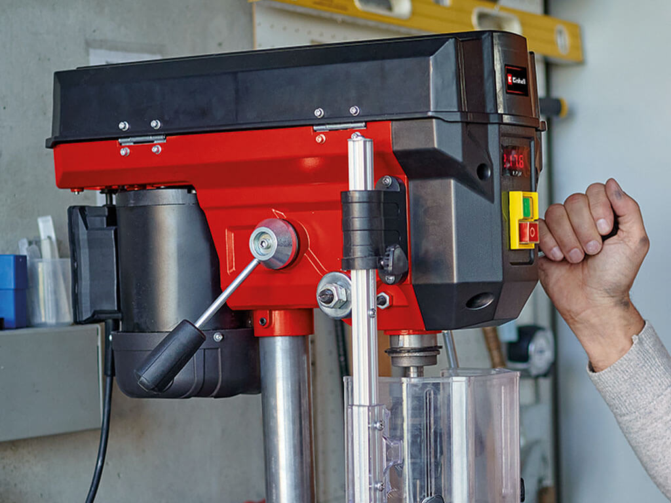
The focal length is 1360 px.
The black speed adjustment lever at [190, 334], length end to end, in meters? About 0.19 m, I think.
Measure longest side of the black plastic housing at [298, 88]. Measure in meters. around 0.43 m
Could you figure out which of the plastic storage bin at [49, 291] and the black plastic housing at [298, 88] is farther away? The plastic storage bin is more distant.
